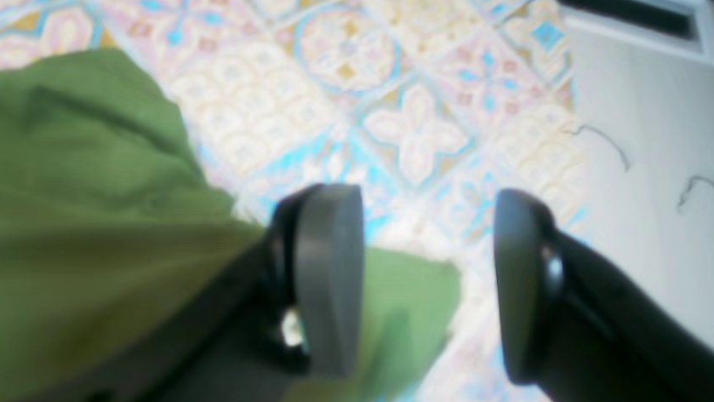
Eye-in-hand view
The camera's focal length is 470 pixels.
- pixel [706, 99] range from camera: 44.2cm
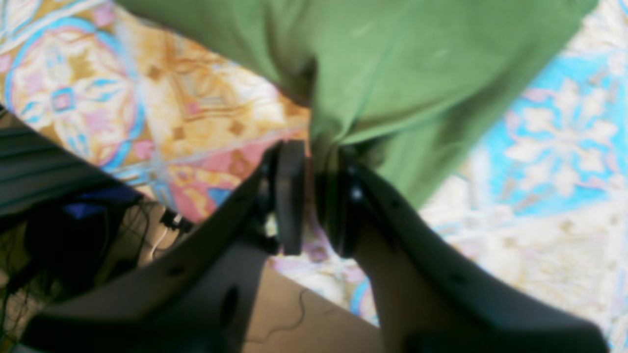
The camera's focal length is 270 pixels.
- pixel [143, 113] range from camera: 15.1cm
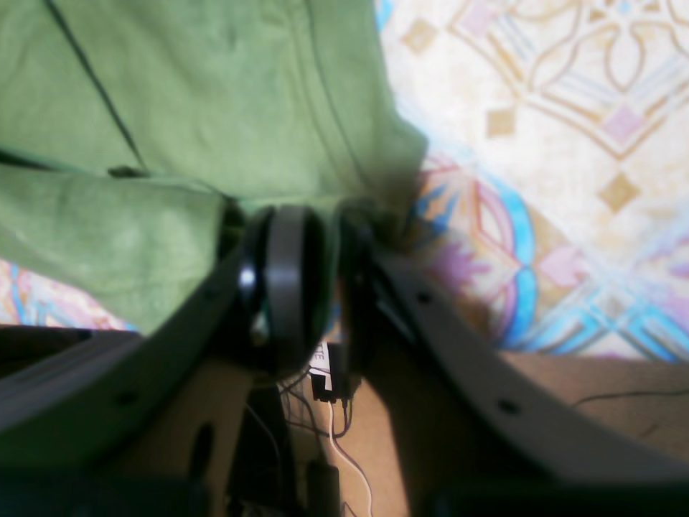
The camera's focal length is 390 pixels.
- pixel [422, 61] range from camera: 11.3cm
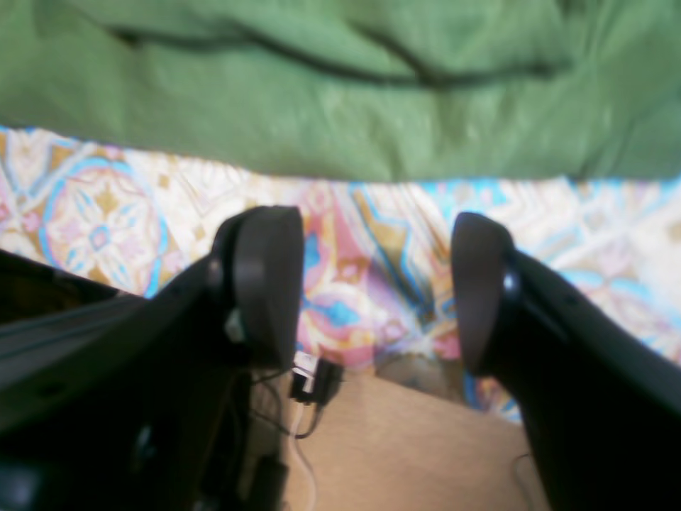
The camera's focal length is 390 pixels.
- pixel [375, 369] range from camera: 18.0cm
